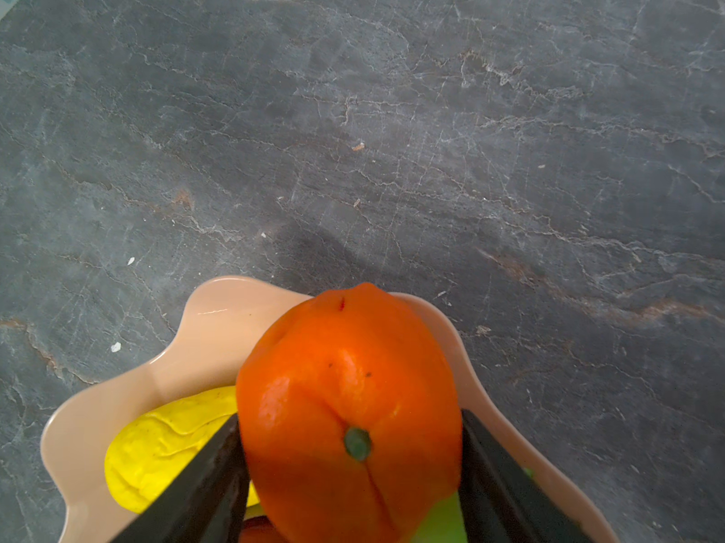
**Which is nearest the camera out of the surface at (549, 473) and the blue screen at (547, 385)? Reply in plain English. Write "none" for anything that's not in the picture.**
none

